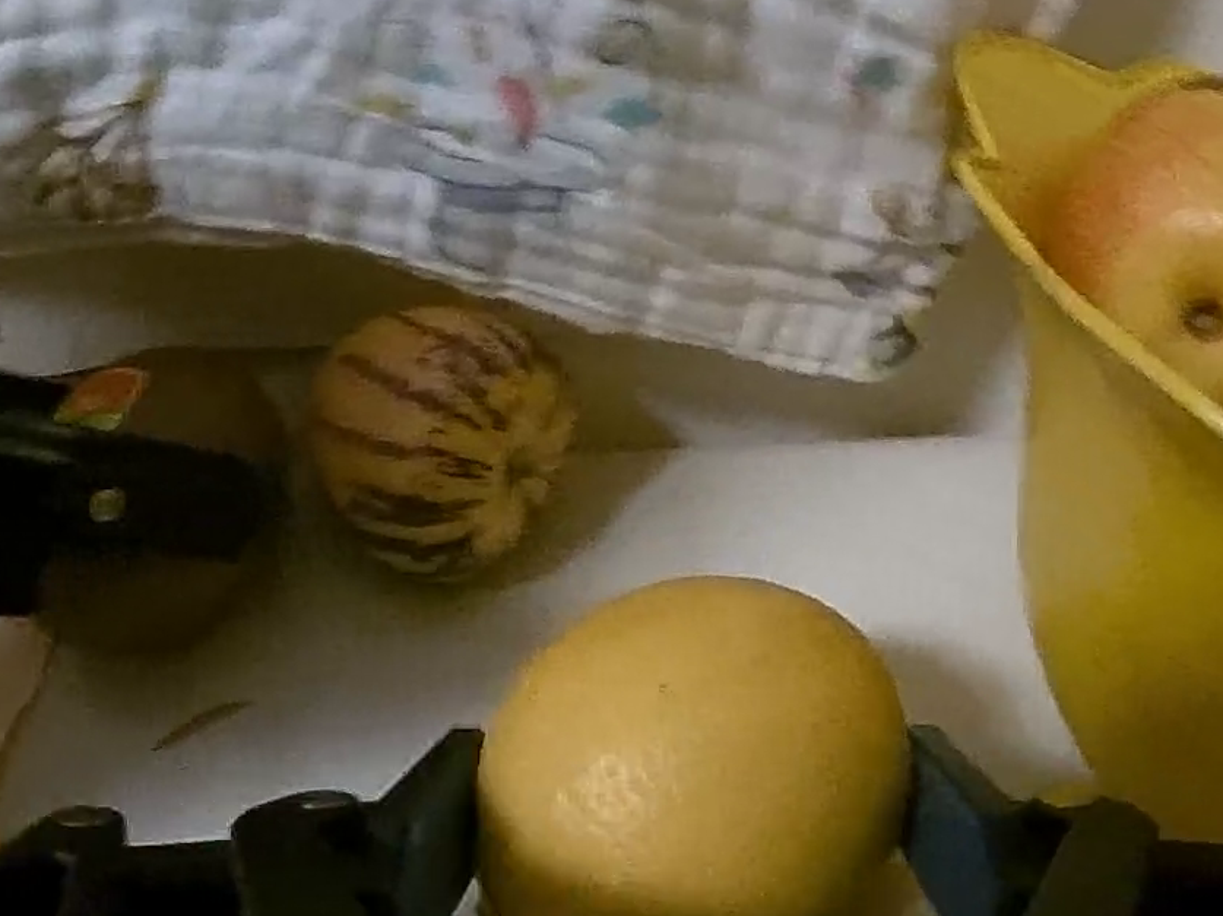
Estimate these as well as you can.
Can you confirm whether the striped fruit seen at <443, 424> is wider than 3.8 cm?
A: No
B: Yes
B
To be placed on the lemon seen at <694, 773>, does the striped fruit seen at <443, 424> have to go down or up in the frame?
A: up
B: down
B
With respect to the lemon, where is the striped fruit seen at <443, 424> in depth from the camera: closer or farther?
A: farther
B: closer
A
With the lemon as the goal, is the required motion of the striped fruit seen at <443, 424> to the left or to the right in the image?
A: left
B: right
B
